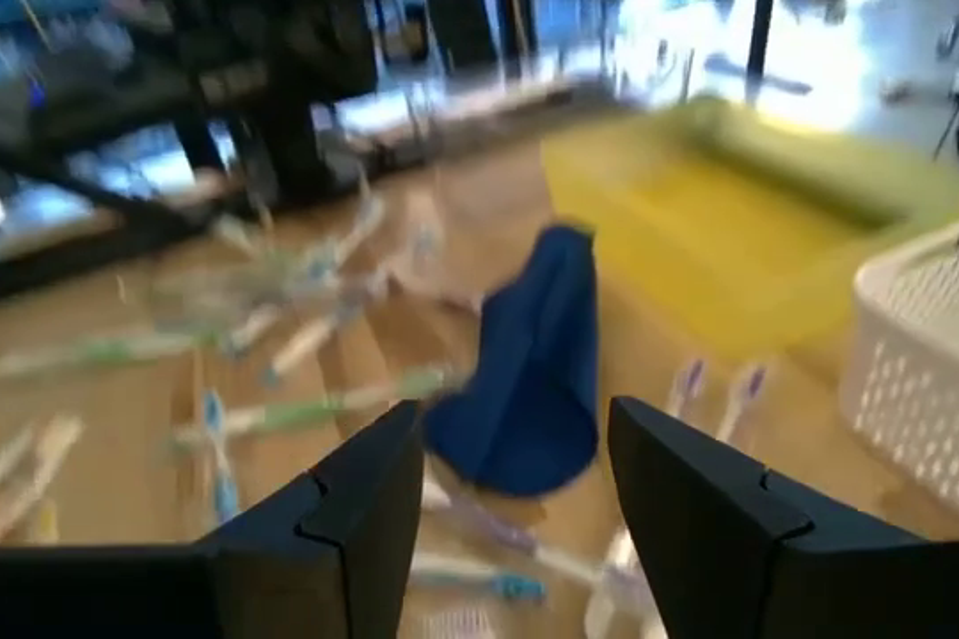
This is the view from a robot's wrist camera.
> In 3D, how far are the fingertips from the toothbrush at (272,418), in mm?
298 millimeters
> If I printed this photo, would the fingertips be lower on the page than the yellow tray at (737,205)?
yes
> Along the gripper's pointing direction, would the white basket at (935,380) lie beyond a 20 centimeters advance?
no
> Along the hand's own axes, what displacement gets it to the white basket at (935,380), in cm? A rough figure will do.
right 18 centimeters; down 5 centimeters; forward 12 centimeters
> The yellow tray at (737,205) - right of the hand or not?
yes
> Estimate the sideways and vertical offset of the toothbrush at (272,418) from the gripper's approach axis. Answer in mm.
left 139 millimeters; down 133 millimeters
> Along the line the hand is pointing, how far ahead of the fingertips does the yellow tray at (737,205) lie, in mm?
393 millimeters
